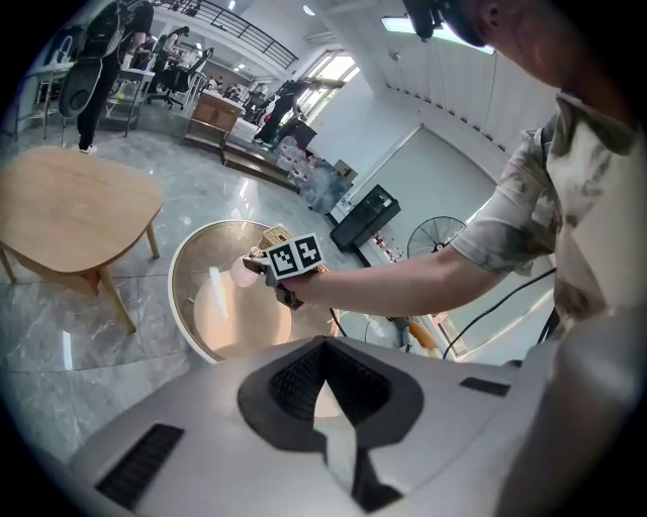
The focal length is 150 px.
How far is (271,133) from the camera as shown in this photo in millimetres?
2735

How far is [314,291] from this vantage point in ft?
0.956

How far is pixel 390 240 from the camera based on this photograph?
2.527 m

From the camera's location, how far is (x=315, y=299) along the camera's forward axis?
296 mm

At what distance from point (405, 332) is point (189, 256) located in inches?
88.37

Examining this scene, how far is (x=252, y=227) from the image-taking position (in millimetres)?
620

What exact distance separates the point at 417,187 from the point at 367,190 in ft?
2.989

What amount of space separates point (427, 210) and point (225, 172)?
307.7 cm

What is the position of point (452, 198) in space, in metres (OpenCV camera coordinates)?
(2.081, -0.991, 1.950)

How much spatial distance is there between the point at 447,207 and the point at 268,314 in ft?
9.320

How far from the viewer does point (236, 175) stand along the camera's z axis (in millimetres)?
1777

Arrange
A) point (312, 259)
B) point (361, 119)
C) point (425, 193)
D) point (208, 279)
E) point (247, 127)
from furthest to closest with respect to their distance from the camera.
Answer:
point (247, 127) > point (361, 119) > point (425, 193) > point (208, 279) > point (312, 259)

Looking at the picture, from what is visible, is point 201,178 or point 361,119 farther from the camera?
point 361,119

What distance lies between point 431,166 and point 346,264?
7.525 ft

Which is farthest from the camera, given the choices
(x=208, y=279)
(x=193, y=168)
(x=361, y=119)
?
(x=361, y=119)

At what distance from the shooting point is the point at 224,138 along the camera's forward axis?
5.685 feet

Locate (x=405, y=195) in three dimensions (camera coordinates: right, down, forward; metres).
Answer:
(1.426, -1.118, 2.366)

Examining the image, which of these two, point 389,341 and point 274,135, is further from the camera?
point 274,135

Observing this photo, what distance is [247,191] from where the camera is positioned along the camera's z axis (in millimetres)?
1699

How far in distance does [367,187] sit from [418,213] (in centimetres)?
107.5

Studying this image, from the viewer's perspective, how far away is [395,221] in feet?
8.118

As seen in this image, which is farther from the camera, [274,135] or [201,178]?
[274,135]

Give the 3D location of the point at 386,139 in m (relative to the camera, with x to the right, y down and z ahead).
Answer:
(1.198, -2.299, 2.365)
